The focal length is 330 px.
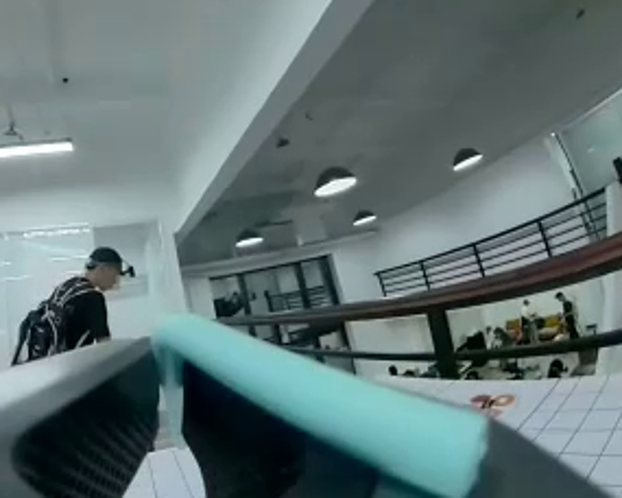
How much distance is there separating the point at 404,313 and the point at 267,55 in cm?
143.8

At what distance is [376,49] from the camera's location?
133.35 inches

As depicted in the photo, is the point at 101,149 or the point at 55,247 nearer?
the point at 55,247

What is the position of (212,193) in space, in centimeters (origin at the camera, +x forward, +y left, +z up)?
(295.5, 88.8, 50.8)

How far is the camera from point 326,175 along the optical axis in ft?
12.41

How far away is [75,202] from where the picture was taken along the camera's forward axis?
3.25m

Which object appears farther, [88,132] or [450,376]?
[88,132]

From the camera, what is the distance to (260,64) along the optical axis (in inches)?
67.94

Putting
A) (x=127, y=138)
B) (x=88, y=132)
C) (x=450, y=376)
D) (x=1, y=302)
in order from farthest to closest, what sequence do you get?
1. (x=127, y=138)
2. (x=88, y=132)
3. (x=1, y=302)
4. (x=450, y=376)

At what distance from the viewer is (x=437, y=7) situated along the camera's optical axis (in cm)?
301.3

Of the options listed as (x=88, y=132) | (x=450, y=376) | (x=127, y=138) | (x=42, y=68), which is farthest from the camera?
(x=127, y=138)

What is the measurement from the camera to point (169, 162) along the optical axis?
3965mm

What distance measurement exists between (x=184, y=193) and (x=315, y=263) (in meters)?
4.54

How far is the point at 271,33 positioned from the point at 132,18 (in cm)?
172.7

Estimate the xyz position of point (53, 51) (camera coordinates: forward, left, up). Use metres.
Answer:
(2.055, 2.299, 1.858)

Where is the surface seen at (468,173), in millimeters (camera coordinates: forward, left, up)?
(5855, -2756, 1177)

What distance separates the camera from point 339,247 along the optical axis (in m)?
7.80

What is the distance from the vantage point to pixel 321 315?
1734 millimetres

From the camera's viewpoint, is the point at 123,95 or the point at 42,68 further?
the point at 123,95

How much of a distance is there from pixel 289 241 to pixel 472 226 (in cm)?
326.6

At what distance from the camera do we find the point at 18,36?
169.3 cm

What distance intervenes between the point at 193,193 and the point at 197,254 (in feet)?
9.03

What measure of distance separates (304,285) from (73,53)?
6177 mm
